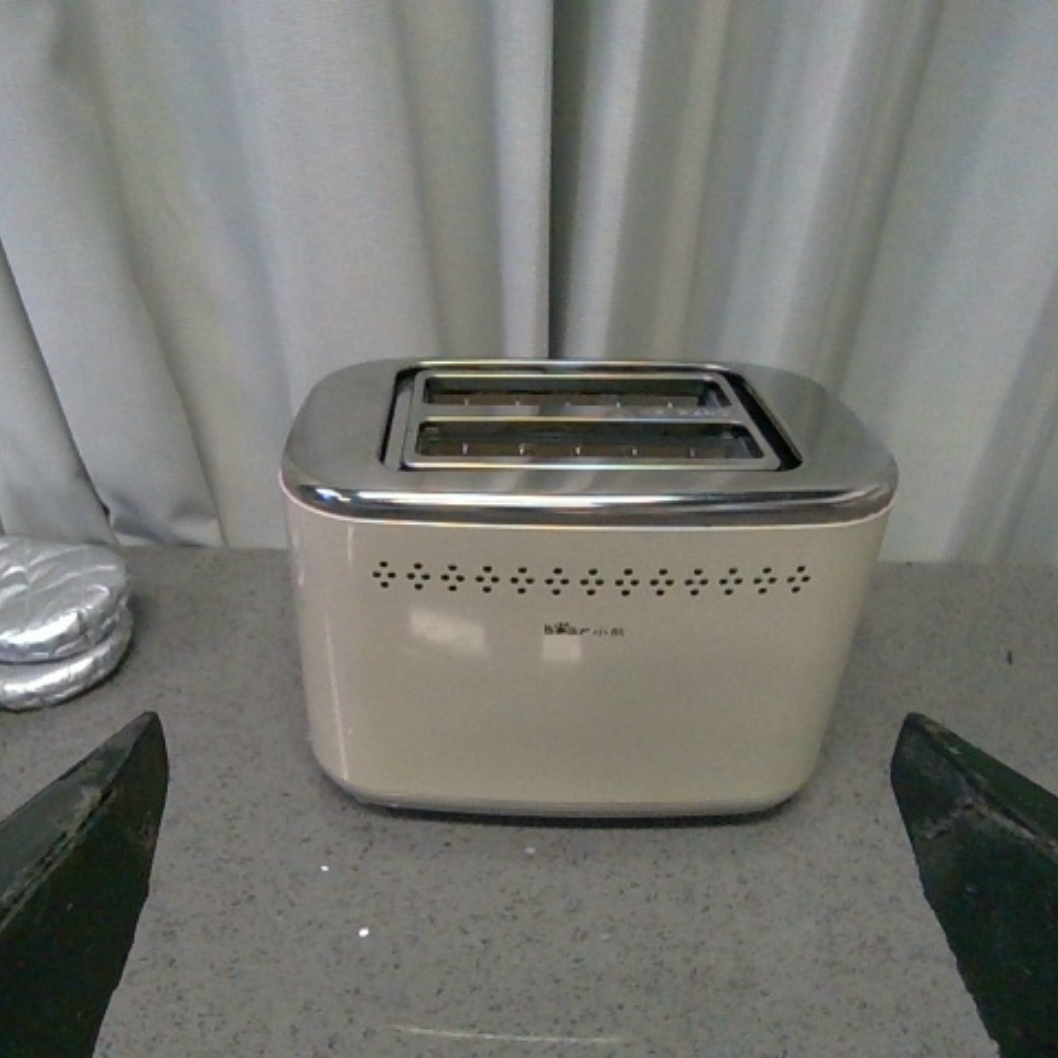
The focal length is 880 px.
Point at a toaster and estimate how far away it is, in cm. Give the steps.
Pixel: (583, 574)
Opposite edges: (294, 588), (867, 588)
Apparent size = 867 - 294 = 573 px
True size ~ 22.8 cm
Depth = focal length * true size / apparent size = 880 * 22.8 / 573 = 35.0 cm
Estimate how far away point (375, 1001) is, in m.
0.340
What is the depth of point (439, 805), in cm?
40.2
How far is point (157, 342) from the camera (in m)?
0.564
